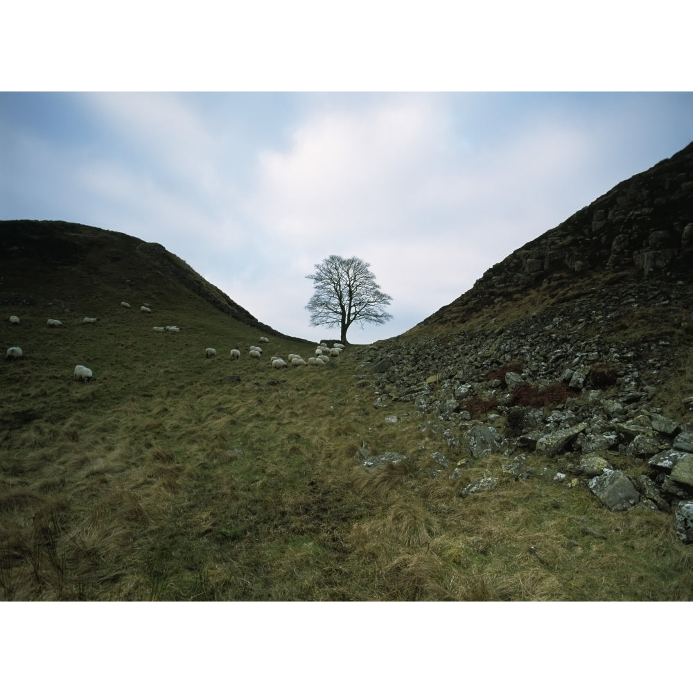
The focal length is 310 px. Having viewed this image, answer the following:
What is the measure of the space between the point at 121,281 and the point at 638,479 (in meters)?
48.5

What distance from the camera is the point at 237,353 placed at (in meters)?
23.3

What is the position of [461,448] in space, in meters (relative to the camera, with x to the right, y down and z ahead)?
(3.03, 2.68, 8.17)

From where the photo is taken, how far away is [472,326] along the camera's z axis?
64.0 ft

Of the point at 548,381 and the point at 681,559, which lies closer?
the point at 681,559

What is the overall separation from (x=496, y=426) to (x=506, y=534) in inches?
170

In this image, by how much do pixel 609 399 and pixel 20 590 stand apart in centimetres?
1117

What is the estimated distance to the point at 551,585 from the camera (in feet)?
12.1

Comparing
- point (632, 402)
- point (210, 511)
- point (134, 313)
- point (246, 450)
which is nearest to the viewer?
point (210, 511)

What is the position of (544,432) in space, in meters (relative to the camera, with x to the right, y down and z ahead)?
(4.81, 2.08, 7.51)

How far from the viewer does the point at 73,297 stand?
3189cm

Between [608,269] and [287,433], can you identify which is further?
[608,269]

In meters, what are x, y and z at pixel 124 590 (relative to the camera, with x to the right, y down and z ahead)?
(-2.67, 2.93, 3.71)

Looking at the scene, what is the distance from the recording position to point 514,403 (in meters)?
9.48

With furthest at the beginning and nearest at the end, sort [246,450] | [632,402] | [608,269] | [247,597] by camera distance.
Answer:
[608,269] → [246,450] → [632,402] → [247,597]

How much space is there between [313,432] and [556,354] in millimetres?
9060

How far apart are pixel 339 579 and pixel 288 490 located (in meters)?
3.00

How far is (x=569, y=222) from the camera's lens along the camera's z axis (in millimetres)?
23609

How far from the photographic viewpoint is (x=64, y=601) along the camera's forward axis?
3.56m

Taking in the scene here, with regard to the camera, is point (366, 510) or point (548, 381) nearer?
point (366, 510)

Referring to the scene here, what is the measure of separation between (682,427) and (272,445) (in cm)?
941

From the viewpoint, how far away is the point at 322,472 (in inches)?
306

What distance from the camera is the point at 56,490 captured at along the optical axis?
6629mm
